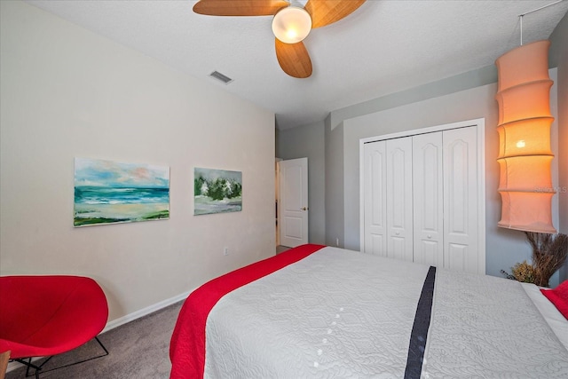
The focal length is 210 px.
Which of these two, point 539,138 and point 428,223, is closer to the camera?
point 539,138

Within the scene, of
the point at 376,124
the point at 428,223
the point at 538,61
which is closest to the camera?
the point at 538,61

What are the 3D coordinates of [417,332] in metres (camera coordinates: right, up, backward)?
(0.59, -0.63, -0.94)

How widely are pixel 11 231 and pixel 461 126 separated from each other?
13.5 feet

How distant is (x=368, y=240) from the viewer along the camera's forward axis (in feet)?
9.57

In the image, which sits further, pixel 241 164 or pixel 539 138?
pixel 241 164

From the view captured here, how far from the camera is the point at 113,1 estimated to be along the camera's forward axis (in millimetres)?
1616

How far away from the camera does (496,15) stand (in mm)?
1746

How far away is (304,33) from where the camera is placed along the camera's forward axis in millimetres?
1438

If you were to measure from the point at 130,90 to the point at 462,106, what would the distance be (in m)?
3.59

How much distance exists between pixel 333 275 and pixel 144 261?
75.1 inches

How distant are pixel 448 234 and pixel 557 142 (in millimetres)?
1212

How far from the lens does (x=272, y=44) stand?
2070mm

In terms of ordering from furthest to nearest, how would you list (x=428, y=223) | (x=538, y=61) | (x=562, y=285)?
(x=428, y=223), (x=538, y=61), (x=562, y=285)

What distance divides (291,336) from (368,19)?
233 cm

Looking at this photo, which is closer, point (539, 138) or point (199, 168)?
point (539, 138)

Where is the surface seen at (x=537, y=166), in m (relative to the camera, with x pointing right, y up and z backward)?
(2.04, 0.19, -1.72)

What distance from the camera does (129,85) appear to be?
2.12 metres

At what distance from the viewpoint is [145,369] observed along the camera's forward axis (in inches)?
59.1

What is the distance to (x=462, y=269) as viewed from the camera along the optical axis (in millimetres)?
2320

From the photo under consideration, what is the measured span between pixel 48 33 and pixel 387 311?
3.10 m

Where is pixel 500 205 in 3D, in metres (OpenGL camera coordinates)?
(2.27, -0.17, -2.25)

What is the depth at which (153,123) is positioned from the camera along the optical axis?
227 centimetres
